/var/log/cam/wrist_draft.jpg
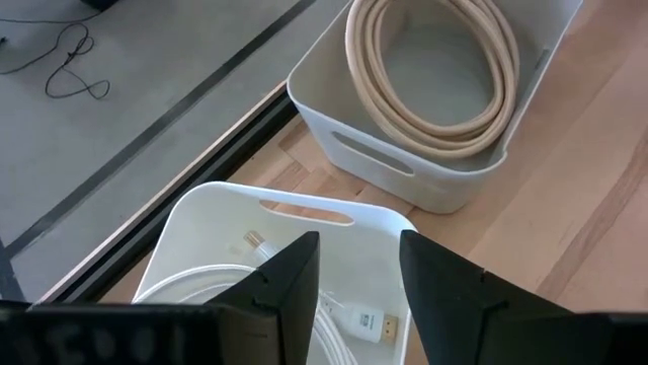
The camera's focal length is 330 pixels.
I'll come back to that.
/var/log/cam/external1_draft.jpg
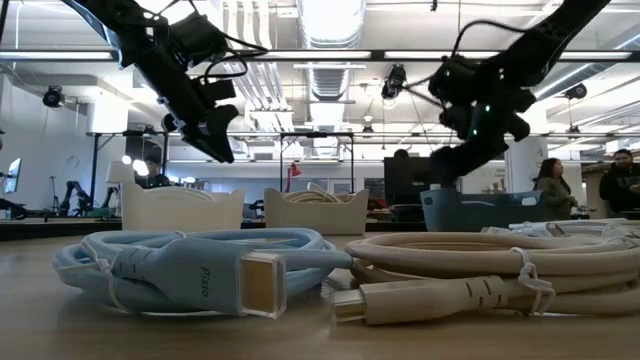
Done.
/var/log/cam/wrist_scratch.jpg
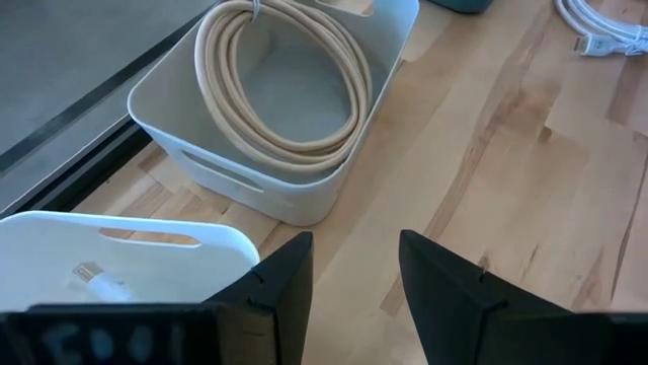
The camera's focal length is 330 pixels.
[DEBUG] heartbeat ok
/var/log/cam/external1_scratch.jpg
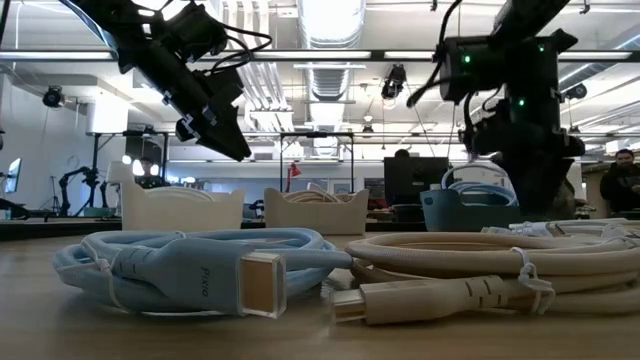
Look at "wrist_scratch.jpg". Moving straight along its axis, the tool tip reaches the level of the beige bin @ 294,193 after 7.4 cm.
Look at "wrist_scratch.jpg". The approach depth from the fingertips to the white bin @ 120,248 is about 6.6 cm.
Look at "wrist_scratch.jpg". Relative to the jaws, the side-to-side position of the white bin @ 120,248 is 12.8 cm left.
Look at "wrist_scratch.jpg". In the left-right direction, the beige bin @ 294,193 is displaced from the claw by 2.9 cm left.
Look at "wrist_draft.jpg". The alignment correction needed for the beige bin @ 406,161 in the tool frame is 3.5 cm right and 0.4 cm up.
